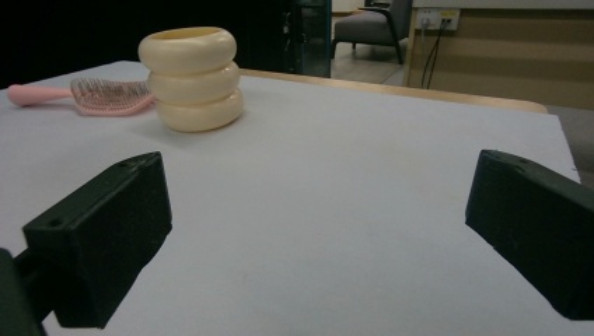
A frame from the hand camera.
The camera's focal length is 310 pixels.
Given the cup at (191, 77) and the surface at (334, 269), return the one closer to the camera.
The surface at (334, 269).
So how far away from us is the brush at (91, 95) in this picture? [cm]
42.3 centimeters.
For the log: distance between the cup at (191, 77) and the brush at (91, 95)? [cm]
20.8 centimeters.
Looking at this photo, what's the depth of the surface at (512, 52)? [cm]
121.0 centimeters.
